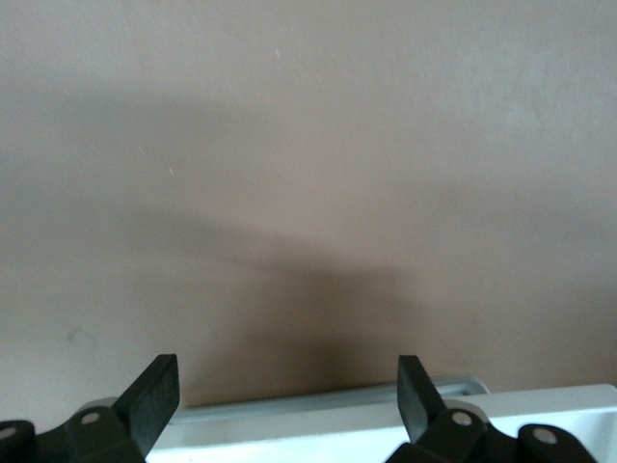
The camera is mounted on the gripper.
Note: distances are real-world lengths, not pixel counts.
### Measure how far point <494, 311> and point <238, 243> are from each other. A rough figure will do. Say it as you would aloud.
Two hundred nine millimetres.

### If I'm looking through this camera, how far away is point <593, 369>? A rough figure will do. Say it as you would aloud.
Three hundred fifteen millimetres.

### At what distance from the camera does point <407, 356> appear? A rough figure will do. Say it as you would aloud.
One hundred forty-eight millimetres.

